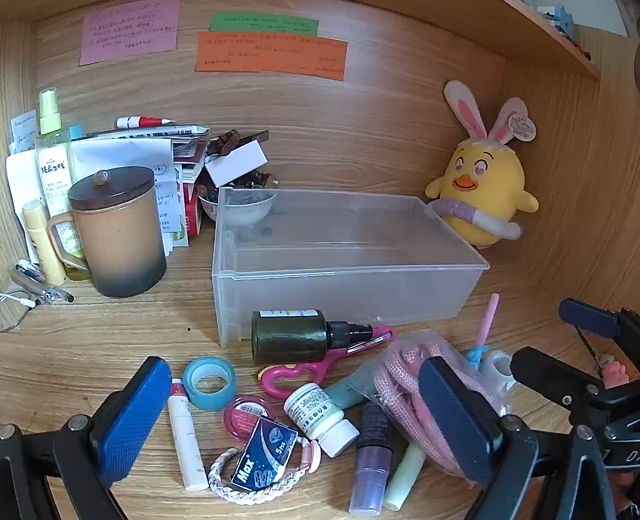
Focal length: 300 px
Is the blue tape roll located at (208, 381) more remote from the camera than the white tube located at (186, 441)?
yes
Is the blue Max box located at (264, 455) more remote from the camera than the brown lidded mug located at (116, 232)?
no
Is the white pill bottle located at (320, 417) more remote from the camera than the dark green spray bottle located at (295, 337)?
no
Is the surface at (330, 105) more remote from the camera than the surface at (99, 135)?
yes
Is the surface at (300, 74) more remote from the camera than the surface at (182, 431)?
yes
